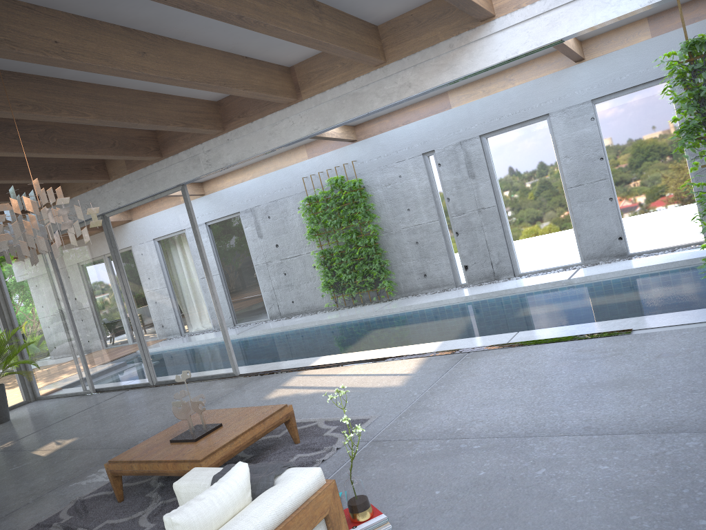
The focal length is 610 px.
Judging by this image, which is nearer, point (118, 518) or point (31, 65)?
point (118, 518)

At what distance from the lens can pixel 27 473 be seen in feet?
21.0

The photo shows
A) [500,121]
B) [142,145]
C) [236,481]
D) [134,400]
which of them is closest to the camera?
[236,481]

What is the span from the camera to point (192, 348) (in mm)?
8871

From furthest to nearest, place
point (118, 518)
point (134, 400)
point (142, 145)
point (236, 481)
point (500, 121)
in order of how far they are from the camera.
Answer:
point (500, 121), point (134, 400), point (142, 145), point (118, 518), point (236, 481)

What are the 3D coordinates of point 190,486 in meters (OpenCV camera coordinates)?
(-0.90, 1.22, 3.37)

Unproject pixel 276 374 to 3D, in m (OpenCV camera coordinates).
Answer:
(-0.99, 1.42, 7.95)

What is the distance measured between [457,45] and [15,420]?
871cm

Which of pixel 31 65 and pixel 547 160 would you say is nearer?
pixel 31 65

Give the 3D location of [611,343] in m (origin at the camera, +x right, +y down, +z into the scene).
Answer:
(2.33, 0.70, 5.51)

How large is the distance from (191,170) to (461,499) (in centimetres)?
589

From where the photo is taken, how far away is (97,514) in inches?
184

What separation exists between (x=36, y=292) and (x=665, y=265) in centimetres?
996

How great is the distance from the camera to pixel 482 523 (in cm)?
313

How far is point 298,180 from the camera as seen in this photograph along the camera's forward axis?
1237cm

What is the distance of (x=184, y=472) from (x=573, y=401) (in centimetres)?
281

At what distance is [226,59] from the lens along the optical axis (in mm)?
6013

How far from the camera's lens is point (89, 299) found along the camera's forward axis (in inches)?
390

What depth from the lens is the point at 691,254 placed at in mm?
8381

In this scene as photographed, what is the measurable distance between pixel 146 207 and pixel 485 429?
20.5ft

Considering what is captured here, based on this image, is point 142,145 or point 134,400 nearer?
point 142,145

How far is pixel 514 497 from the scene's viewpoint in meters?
3.30

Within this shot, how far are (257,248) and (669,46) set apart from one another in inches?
334
